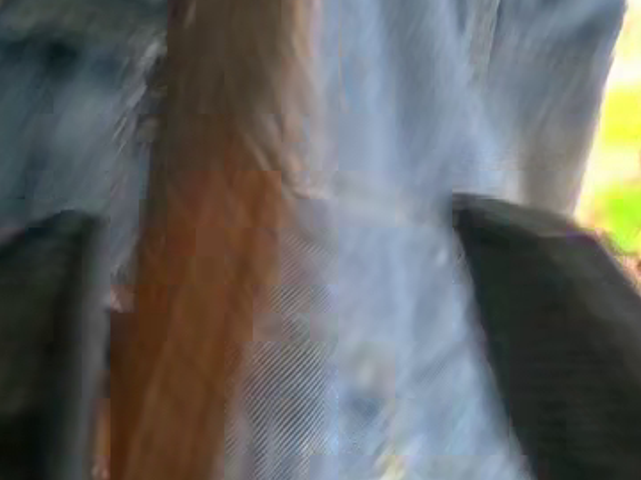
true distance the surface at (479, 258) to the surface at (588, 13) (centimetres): 25.1
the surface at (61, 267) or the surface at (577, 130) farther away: surface at (577, 130)
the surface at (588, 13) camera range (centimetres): 30.6
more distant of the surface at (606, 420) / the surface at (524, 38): surface at (524, 38)
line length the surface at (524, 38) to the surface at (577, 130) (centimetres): 4.8
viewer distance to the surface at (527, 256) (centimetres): 8.4
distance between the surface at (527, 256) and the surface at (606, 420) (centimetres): 2.0
